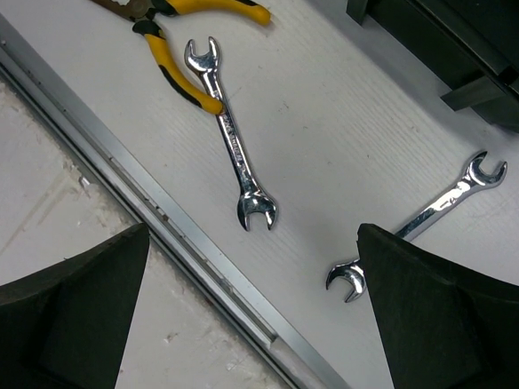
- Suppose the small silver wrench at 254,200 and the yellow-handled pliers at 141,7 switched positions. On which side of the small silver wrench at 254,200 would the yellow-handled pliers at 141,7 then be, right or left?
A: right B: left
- A: right
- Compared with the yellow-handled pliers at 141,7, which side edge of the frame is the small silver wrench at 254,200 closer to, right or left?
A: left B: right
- B: right
